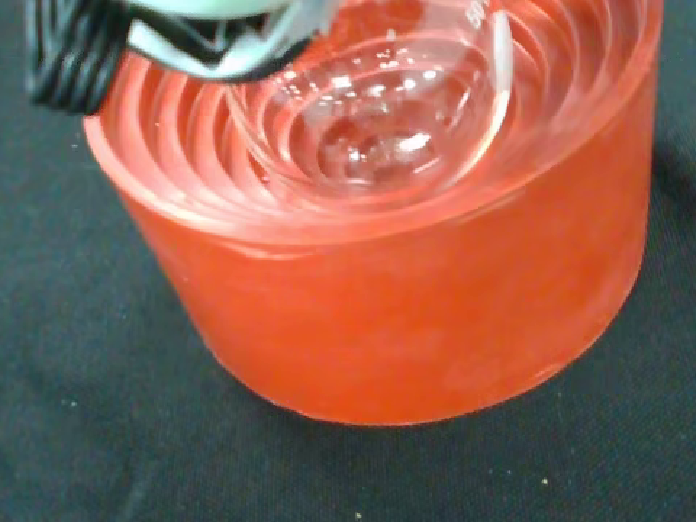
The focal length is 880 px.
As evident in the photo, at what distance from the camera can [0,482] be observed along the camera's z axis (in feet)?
0.538

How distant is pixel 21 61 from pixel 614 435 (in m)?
0.198

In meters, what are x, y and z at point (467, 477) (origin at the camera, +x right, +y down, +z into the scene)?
(0.020, 0.036, 0.145)

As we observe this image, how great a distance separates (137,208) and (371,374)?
4.5 centimetres

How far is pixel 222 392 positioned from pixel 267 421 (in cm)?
1.2

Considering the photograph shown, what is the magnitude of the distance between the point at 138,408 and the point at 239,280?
50mm

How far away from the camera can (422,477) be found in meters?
0.147

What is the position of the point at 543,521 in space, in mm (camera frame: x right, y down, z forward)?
(30, 41, 138)

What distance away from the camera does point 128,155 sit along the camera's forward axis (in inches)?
5.68

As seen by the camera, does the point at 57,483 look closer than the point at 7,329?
Yes

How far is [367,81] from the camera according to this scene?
14.7 centimetres

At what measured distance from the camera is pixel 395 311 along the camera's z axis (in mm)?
131

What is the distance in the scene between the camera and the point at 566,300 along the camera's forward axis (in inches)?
5.58

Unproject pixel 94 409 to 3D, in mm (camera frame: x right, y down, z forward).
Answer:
(-49, 29, 170)

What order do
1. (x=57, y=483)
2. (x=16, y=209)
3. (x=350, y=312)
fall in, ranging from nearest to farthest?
1. (x=350, y=312)
2. (x=57, y=483)
3. (x=16, y=209)

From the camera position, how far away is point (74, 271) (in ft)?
0.645

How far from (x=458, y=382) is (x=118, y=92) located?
7.7 centimetres

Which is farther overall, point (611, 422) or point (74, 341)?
point (74, 341)

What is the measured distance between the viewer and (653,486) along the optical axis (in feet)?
0.452

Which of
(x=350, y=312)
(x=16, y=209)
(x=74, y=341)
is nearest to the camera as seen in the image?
(x=350, y=312)

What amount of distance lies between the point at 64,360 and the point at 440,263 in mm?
92

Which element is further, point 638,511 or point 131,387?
point 131,387

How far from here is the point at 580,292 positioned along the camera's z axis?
0.470ft
